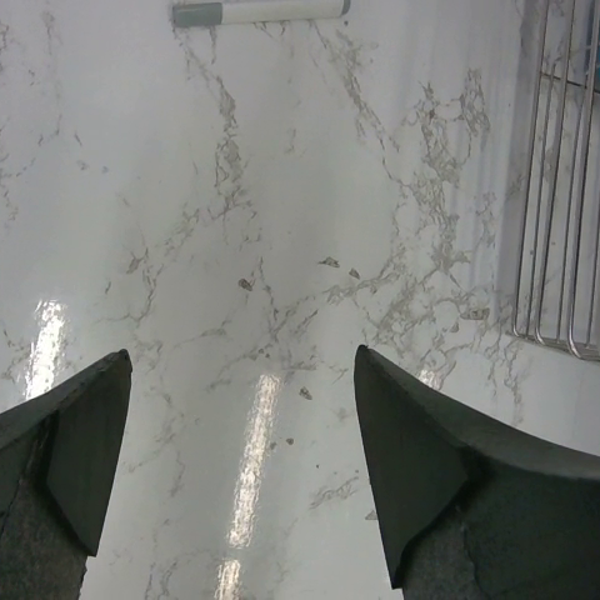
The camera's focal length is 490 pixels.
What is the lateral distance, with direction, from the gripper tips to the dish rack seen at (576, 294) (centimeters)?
I'd say 27.3 cm to the right.
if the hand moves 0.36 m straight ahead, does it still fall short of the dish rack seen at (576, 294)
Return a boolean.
false
